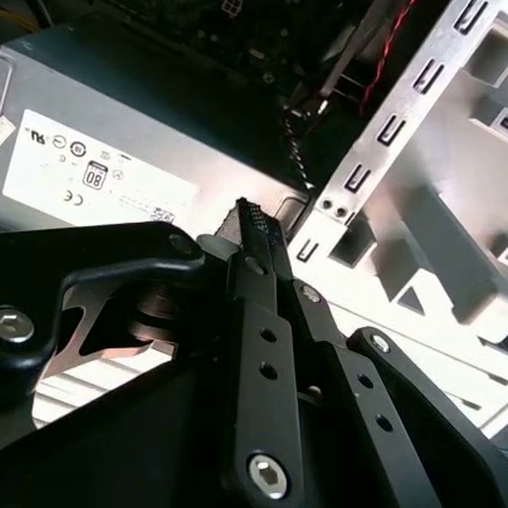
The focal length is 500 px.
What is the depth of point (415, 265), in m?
0.37
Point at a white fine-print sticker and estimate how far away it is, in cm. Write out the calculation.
Pixel: (67, 174)
Endpoints: (14, 151), (173, 222)
Apparent size = √((173 - 14)² + (222 - 151)²) = 174 px
Actual size ≈ 7.4 cm
Depth = focal length · actual size / apparent size = 500 · 7.4 / 174 = 21.3 cm
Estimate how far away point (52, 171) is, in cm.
21.5
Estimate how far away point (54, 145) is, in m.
0.21
